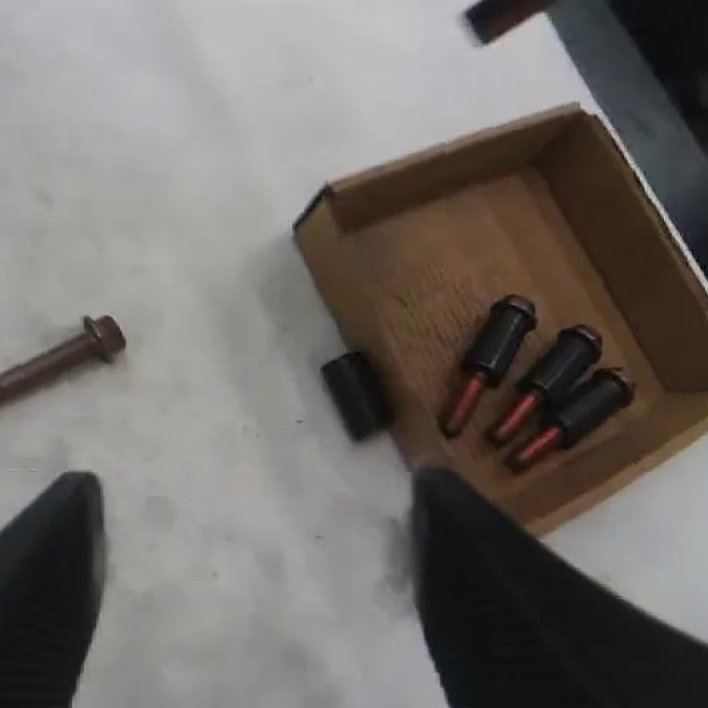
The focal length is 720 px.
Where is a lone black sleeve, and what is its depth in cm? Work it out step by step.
Pixel: (354, 396)
Opposite edges: (341, 355), (377, 434)
Size in the image = sqrt((377 - 341)^2 + (434 - 355)^2) = 87 px
True size ≈ 3.4 cm
Depth = focal length * true size / size in the image = 720 * 3.4 / 87 = 28.1 cm
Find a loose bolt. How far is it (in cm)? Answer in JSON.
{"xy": [22, 376], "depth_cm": 25.2}
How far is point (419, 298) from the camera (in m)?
0.326
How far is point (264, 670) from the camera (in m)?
0.256
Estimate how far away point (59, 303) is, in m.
0.275
